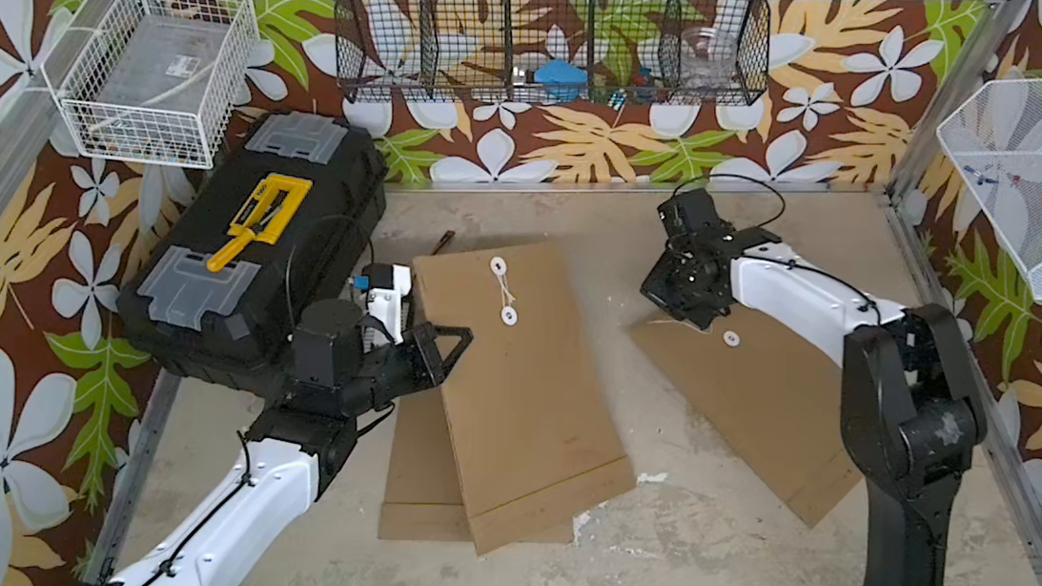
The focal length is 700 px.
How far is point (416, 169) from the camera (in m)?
1.250
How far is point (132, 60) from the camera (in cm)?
88.5
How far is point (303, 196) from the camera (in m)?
0.977
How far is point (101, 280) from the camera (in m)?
0.898
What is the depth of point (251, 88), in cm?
110.8
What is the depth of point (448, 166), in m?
1.225
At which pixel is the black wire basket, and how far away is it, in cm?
(469, 48), 101.0 cm
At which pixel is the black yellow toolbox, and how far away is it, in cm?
(210, 302), 85.7 cm
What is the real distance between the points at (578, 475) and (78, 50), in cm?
77.2
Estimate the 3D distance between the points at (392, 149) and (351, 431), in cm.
66.4
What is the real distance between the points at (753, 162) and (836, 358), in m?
0.705
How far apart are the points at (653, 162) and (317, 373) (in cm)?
77.6
